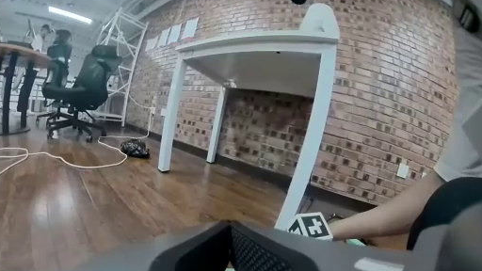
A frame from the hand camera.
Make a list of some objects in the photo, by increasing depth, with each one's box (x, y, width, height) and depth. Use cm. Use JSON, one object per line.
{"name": "white paper sheet", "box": [182, 17, 17, 22], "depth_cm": 142.8}
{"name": "white paper sheet", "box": [168, 24, 14, 19], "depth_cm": 156.0}
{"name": "white metal rack", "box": [94, 8, 54, 116], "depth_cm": 221.3}

